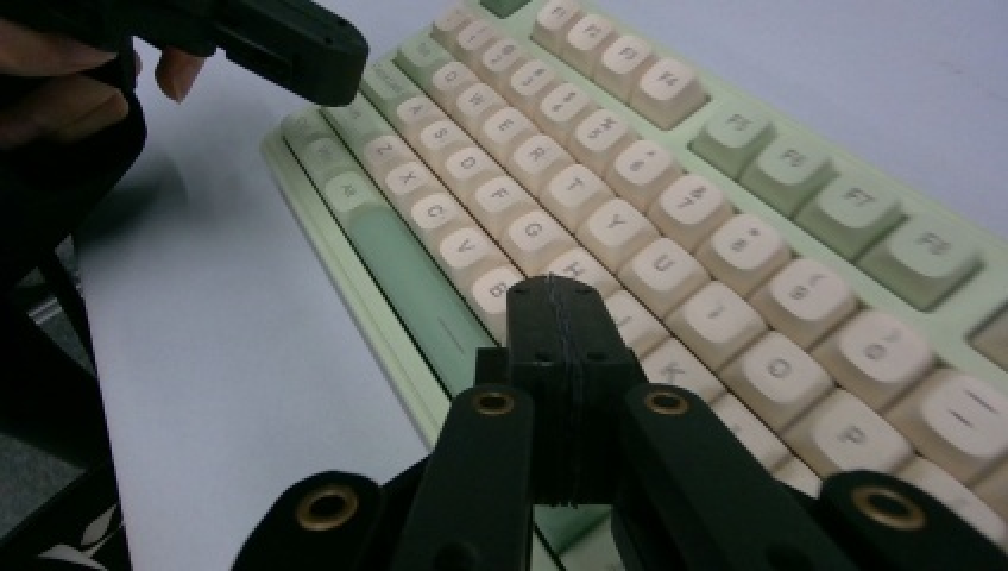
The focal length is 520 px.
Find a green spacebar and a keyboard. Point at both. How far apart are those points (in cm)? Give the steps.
Green spacebar: at (445, 329), depth ~ 14.4 cm
Keyboard: at (536, 148), depth ~ 16.9 cm
Difference in the image plane ~ 6.3 cm
Depth difference = 16.9 - 14.4 = 2.5 cm
Distance = sqrt(difference in the image plane**2 + depth difference**2) = sqrt(6.3**2 + 2.5**2) = 6.8 cm
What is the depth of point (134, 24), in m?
0.145
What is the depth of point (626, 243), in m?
0.143
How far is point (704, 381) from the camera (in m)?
0.121
